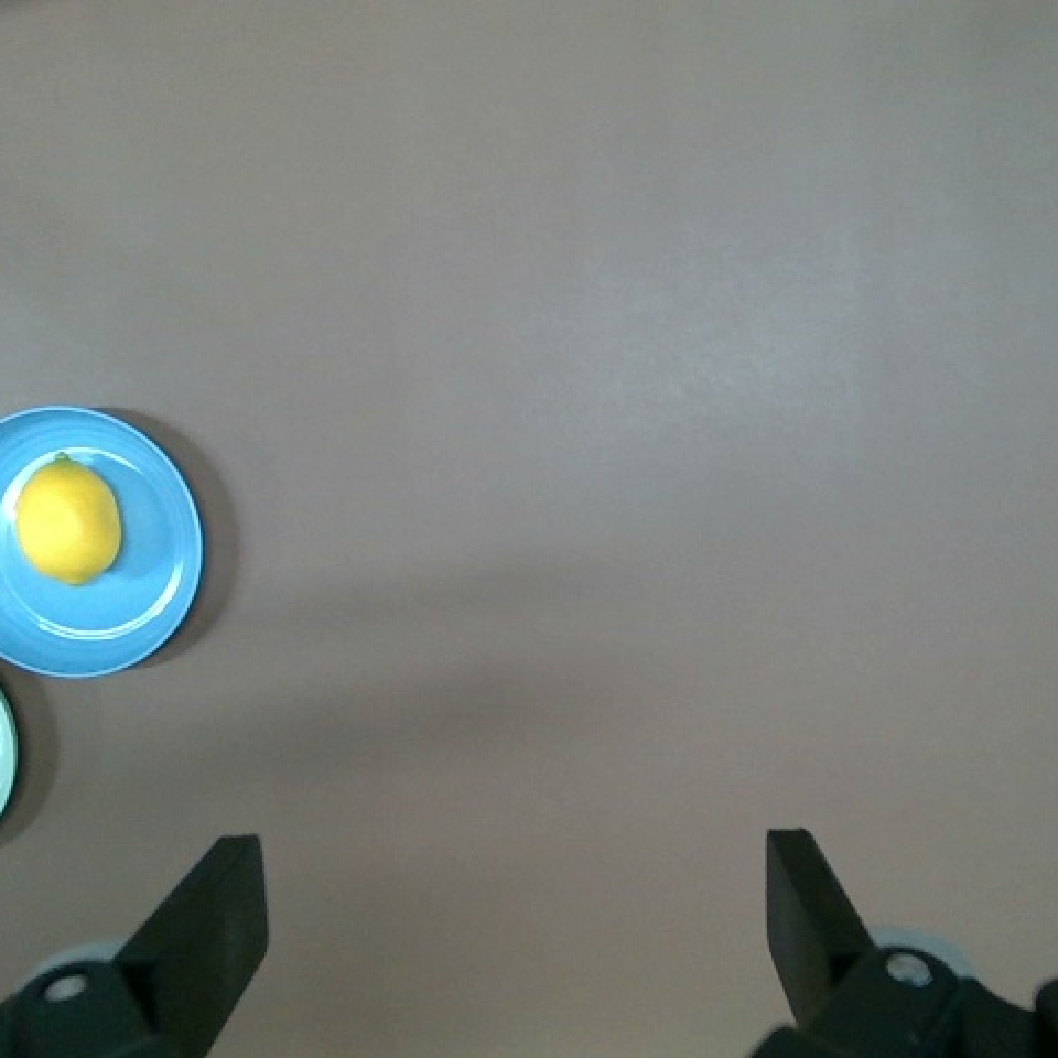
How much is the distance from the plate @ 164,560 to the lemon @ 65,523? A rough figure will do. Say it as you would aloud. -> seventy-four millimetres
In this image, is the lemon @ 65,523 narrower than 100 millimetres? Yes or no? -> yes
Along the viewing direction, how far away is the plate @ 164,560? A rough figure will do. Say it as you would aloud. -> six hundred twenty-six millimetres
